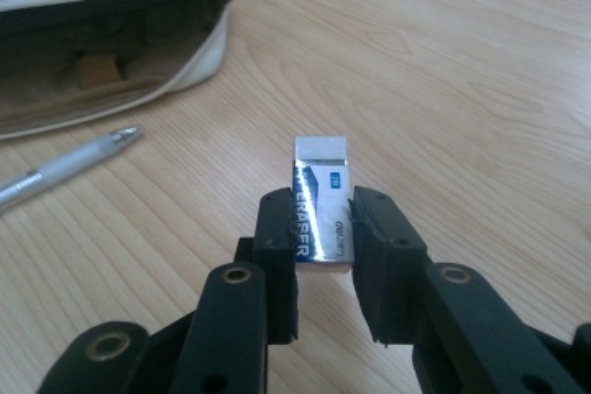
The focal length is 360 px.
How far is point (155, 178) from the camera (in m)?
0.180
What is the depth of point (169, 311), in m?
0.146
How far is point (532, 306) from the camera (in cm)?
13.2
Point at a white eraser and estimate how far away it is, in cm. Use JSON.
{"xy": [322, 164], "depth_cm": 9.4}
